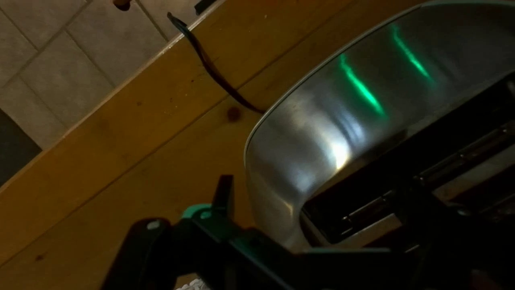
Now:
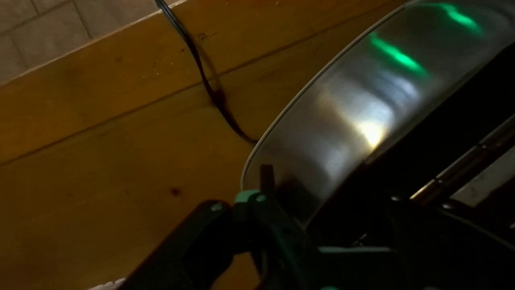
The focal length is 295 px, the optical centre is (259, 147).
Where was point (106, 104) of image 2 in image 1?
[140, 143]
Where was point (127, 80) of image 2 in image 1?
[152, 118]
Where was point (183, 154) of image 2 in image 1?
[217, 168]
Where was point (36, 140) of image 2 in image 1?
[92, 186]
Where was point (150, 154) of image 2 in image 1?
[189, 175]
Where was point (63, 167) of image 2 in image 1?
[120, 203]
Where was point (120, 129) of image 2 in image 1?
[158, 161]
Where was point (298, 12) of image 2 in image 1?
[287, 18]
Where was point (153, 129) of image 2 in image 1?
[186, 154]
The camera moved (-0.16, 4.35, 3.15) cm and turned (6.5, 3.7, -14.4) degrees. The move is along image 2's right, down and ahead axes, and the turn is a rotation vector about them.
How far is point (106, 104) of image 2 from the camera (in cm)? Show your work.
Same point in image 1: (140, 143)
Lens distortion: small
Corrected for the turn = (140, 143) rotated by (-6.5, -3.7, 14.4) degrees = (118, 144)
Shift in y = 144 - 104 = 40 px
Pixels from centre = 144 - 147 = -3 px
Depth = (focal length * move down - pixels from centre * move ahead) / shift = (295 * 4.35 - (-3) * 3.15) / 40 = (1283.25 - (-9.45)) / 40 = 1292.7 / 40 = 32.3 cm
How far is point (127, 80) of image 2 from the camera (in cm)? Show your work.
Same point in image 1: (152, 118)
Lens distortion: small
Corrected for the turn = (152, 118) rotated by (-6.5, -3.7, 14.4) degrees = (138, 122)
Shift in y = 122 - 80 = 42 px
Pixels from centre = 122 - 147 = -25 px
Depth = (focal length * move down - pixels from centre * move ahead) / shift = (295 * 4.35 - (-25) * 3.15) / 42 = (1283.25 - (-78.75)) / 42 = 1362 / 42 = 32.4 cm
